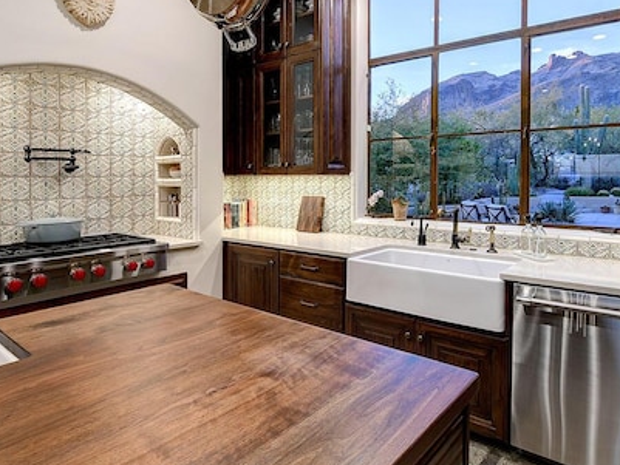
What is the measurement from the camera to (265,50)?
3.78m

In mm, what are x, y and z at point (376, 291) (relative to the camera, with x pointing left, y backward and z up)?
(-403, -2565, -344)

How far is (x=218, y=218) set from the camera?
12.3 feet

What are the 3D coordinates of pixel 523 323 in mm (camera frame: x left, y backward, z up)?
(-1028, -2001, -437)

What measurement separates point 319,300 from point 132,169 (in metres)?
2.05

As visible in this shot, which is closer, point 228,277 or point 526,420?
point 526,420

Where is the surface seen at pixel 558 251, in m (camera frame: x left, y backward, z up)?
(-1.50, -2.47, -0.11)

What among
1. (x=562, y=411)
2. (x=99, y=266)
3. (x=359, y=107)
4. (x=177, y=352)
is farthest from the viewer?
(x=359, y=107)

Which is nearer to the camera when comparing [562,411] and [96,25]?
[562,411]

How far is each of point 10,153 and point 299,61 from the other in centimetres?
215

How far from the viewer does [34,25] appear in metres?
2.74

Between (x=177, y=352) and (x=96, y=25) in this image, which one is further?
(x=96, y=25)

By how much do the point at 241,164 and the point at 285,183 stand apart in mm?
418

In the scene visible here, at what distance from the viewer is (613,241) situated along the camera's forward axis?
2269mm

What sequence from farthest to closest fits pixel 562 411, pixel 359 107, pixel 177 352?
pixel 359 107 > pixel 562 411 > pixel 177 352

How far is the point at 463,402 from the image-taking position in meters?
1.00

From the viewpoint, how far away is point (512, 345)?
2050mm

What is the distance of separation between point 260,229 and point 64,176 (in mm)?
1563

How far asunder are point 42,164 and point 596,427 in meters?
3.81

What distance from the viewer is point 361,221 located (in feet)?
11.5

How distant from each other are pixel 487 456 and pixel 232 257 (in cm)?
233

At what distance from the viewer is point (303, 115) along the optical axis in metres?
3.56

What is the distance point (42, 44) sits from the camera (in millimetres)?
2770
